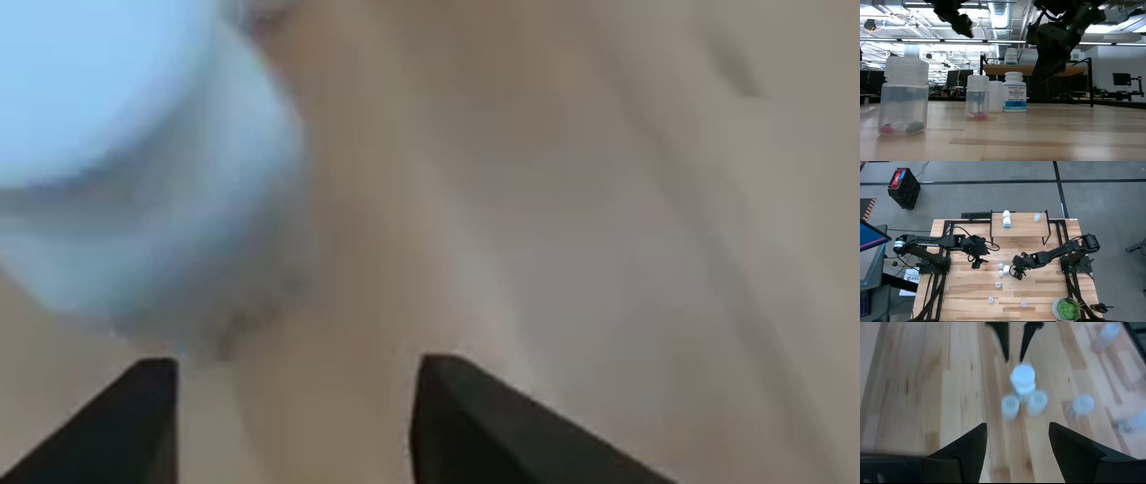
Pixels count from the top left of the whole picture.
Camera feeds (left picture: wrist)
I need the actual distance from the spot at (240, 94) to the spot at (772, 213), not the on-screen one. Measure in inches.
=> It comes to 4.0 inches.
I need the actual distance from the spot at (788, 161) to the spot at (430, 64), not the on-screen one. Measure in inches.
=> It comes to 2.2 inches.
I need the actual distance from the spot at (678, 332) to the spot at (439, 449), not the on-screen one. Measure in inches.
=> It comes to 3.2 inches.
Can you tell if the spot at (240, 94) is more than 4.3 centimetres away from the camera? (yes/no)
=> yes
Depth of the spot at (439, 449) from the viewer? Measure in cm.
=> The spot at (439, 449) sits about 9.9 centimetres away.
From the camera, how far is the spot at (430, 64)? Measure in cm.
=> 18.1 centimetres from the camera.
